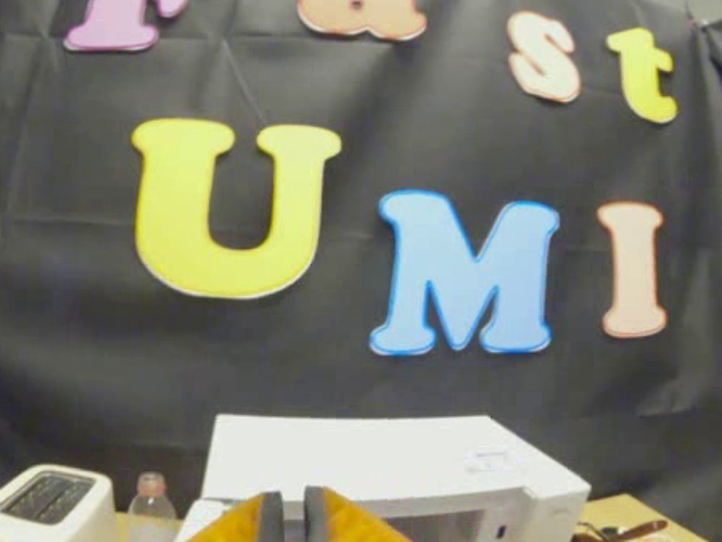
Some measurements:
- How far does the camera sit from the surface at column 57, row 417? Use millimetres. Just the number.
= 710
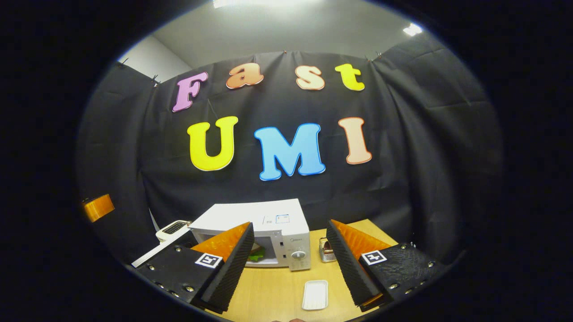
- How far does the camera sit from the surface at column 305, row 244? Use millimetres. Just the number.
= 364
